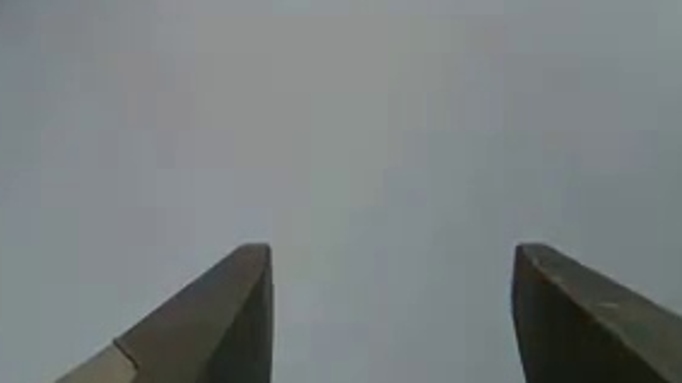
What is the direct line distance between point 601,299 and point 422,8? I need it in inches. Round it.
They're about 11 inches apart.
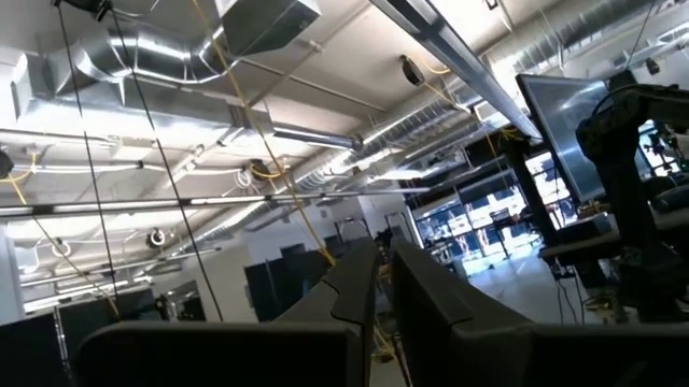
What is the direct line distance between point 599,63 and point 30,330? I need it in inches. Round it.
They're about 229 inches apart.
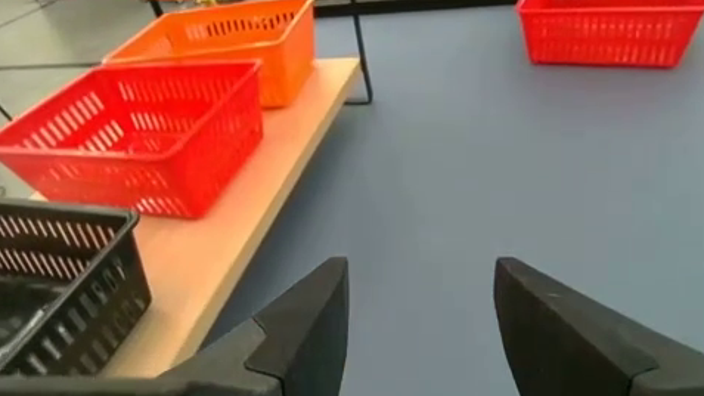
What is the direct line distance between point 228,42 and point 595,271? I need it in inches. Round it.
They're about 14 inches apart.
